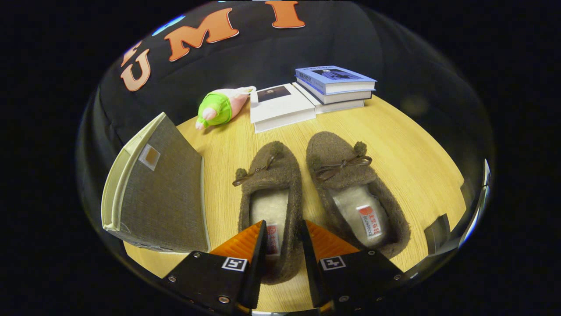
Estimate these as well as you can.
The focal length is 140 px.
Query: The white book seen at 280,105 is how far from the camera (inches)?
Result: 14.3 in
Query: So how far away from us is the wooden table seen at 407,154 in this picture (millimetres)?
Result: 214 mm
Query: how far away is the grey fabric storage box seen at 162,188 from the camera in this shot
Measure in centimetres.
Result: 13.8 cm
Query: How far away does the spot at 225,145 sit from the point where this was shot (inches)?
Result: 13.8 in
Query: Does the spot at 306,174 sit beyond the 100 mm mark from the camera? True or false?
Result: True
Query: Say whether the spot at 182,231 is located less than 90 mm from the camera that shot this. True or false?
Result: False
